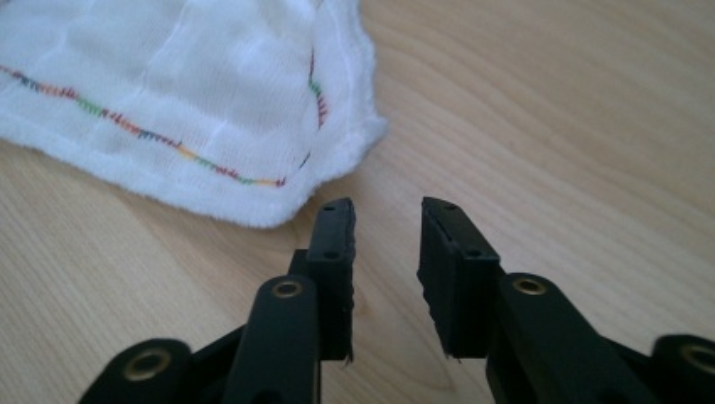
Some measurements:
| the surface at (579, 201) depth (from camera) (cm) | 16.0 |
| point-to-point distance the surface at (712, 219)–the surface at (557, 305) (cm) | 15.0 |
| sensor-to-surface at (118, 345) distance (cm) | 13.2 |
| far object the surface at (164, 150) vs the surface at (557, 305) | surface at (164, 150) |
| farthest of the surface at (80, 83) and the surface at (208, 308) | surface at (80, 83) |
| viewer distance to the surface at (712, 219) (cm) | 15.7 |
